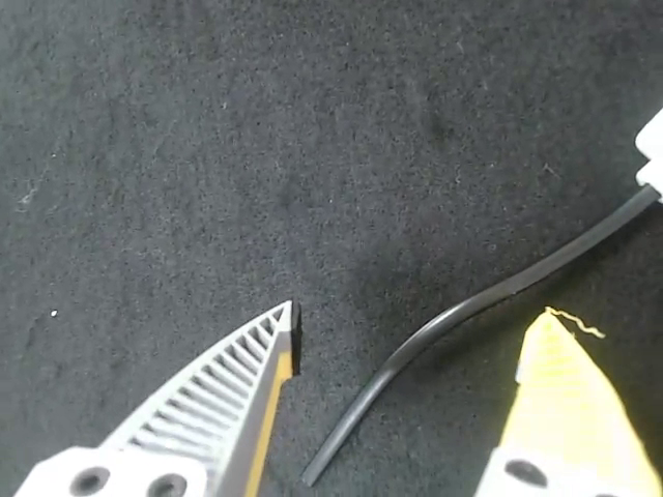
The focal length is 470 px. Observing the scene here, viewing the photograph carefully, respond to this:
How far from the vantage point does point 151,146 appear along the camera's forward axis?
180mm

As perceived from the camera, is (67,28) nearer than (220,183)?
No

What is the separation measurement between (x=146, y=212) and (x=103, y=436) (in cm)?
8.3

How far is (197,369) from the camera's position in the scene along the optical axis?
99 millimetres

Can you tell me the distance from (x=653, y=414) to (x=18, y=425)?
215 mm

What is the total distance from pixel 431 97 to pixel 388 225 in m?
0.043

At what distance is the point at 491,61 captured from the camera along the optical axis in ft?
0.486

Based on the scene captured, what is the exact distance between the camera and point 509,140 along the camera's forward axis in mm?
144

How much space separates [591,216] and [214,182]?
0.399ft

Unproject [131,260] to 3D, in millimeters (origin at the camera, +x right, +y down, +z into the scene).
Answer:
(-71, 7, 177)

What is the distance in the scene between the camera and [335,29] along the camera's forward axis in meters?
0.165

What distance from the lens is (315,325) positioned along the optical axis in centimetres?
15.4

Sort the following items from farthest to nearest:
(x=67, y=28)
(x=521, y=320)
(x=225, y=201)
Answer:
(x=67, y=28)
(x=225, y=201)
(x=521, y=320)

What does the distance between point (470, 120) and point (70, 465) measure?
0.135 m

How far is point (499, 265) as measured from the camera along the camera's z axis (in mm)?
140

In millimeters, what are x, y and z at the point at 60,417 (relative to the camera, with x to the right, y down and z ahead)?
(-98, 66, 177)

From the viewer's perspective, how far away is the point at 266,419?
0.098 metres

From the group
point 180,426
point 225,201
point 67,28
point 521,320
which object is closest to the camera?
point 180,426

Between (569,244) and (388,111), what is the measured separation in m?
0.068

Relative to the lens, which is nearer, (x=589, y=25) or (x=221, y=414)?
(x=221, y=414)

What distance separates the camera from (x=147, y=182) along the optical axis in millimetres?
179

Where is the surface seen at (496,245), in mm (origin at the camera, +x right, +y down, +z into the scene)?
(53, 1, 141)
